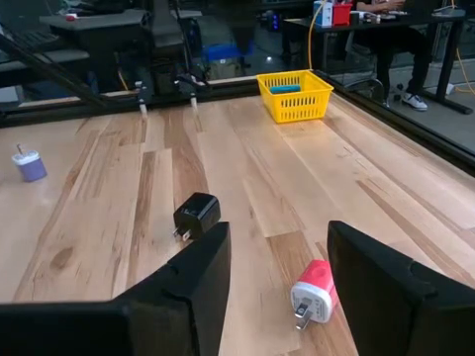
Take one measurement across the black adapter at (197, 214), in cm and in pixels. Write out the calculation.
Real size ≈ 5.7 cm
Opposite edges: (174, 235), (216, 198)
Size in the image = √((216 − 174)² + (235 − 198)²) = 56 px
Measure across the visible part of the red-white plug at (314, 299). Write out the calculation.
Real size ≈ 3.9 cm
Opposite edges: (308, 266), (318, 321)
Size in the image = √((318 − 308)² + (321 − 266)²) = 56 px
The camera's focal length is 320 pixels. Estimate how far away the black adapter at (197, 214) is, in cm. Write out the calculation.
Depth = focal length × real size ÷ size in the image = 320 × 5.7 ÷ 56 = 32.6 cm
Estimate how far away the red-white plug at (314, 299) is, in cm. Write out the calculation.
Depth = focal length × real size ÷ size in the image = 320 × 3.9 ÷ 56 = 22.3 cm
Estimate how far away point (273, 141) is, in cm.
53.2
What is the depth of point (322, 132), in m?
0.556
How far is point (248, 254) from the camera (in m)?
0.304
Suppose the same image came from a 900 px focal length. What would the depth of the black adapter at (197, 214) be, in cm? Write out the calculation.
Depth = focal length × real size ÷ size in the image = 900 × 5.7 ÷ 56 = 91.6 cm
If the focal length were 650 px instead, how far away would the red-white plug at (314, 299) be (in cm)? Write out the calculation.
Depth = focal length × real size ÷ size in the image = 650 × 3.9 ÷ 56 = 45.3 cm
